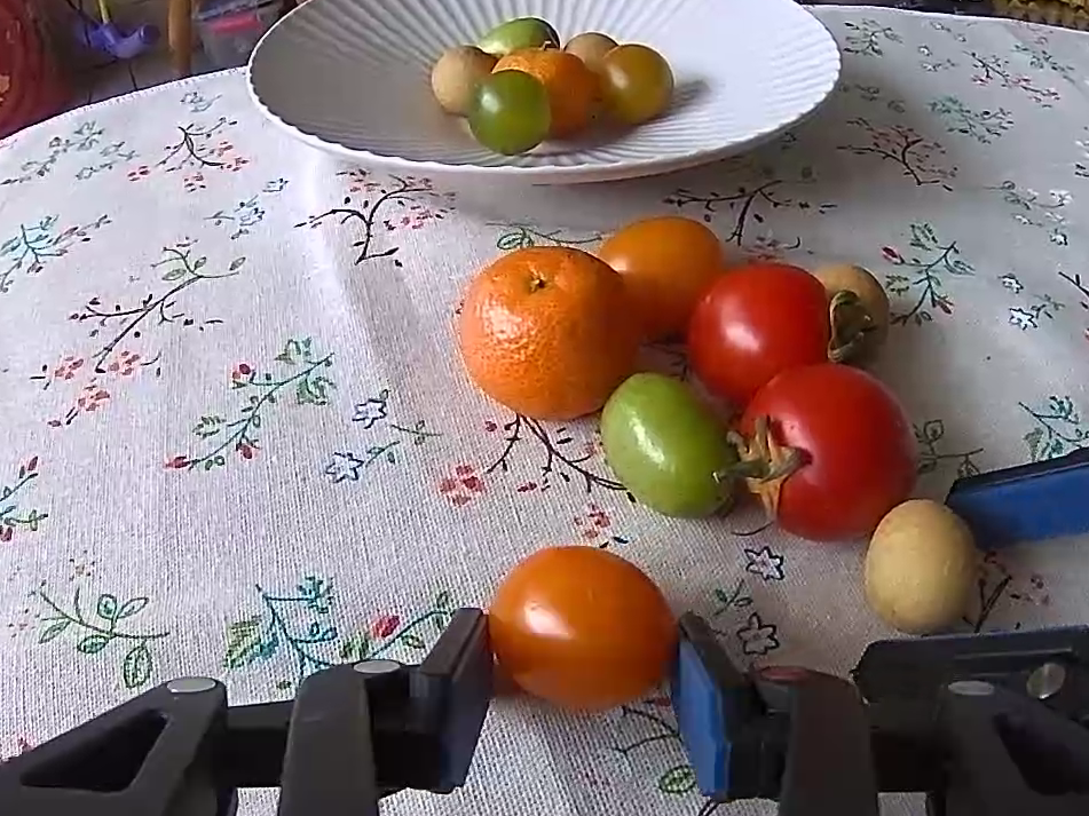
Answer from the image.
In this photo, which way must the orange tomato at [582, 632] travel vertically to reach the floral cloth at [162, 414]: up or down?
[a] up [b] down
a
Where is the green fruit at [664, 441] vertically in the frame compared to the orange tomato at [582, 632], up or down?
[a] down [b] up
b
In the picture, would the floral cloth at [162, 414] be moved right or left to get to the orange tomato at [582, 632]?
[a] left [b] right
b
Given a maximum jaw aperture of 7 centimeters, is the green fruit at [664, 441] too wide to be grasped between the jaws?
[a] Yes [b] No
b
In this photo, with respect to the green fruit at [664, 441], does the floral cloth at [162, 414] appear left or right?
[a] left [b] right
a
